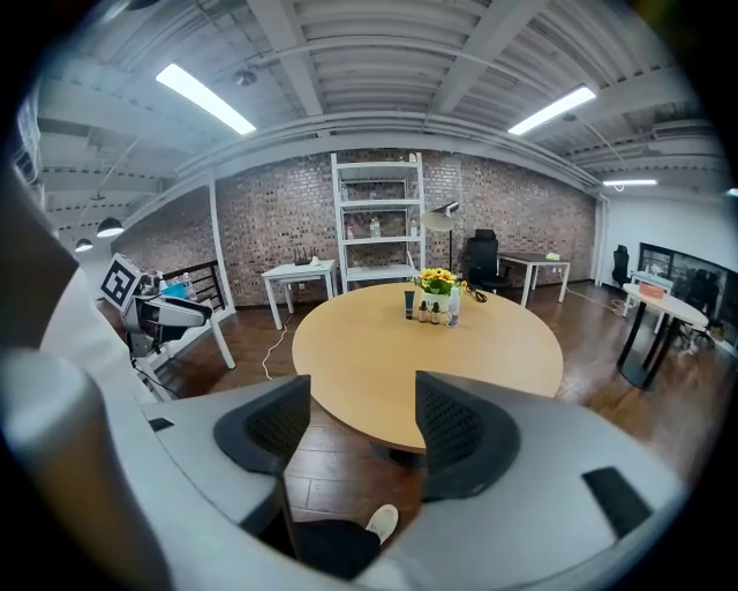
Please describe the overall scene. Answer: The scene is an indoor workspace with a dark, glossy floor, a brick wall and a pale ceiling with exposed beams and strip lights. A round wooden table stands in the centre, with white shelving, a lamp, side tables and black office chairs beyond it. The open jaws of a gripper appear in the foreground, and a person's shoe is visible at the bottom.
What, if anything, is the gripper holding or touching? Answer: Nothing; it is empty.
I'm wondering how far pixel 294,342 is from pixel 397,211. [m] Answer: 2.42 metres
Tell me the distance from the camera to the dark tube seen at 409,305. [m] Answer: 0.66 metres
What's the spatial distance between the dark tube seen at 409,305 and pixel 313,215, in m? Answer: 2.36 metres
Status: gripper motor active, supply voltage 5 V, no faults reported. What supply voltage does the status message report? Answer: 5 V
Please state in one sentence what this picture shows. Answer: The picture is a wide-angle view from a gripper in a room with a brick wall, looking towards a round wooden table that holds flowers and several small containers.
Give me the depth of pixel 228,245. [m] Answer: 2.54 metres
